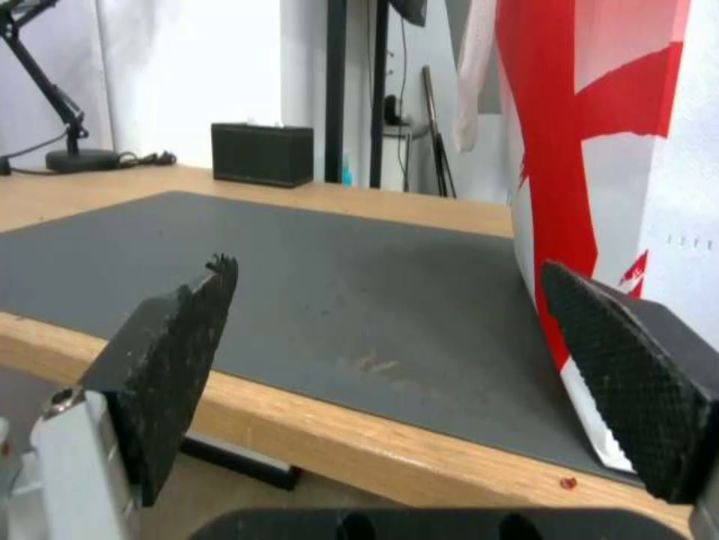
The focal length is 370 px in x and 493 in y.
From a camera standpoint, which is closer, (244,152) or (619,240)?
(619,240)

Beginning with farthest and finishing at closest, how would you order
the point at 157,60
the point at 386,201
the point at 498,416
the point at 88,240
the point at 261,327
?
the point at 157,60, the point at 386,201, the point at 88,240, the point at 261,327, the point at 498,416

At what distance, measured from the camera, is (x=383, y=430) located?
23.6cm

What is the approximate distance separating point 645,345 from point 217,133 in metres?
0.87

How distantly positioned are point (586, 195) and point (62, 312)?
42.4 cm

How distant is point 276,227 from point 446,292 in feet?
0.93

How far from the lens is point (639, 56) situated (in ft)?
0.59

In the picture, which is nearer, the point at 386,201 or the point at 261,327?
the point at 261,327

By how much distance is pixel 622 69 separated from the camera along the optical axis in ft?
0.61

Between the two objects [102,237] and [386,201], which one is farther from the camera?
[386,201]

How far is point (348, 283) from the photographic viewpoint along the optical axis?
401mm

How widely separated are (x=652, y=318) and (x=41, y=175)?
105.5 centimetres

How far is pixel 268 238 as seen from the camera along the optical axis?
518 millimetres

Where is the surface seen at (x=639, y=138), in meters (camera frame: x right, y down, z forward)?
(0.139, -0.049, 0.182)

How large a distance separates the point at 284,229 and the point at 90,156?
625 mm

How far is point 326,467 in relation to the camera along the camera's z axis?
24.1 cm

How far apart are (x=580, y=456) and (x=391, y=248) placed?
1.041 feet

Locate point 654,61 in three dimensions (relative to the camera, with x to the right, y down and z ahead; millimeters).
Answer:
(140, -74, 174)

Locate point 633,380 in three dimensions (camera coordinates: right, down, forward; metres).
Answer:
(0.063, 0.019, 0.084)

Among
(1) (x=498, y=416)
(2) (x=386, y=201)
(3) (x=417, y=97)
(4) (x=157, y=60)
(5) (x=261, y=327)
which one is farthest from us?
(3) (x=417, y=97)

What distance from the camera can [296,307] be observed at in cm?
35.3

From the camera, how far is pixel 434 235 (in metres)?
0.56

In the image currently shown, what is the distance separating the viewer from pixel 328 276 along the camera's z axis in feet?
1.37
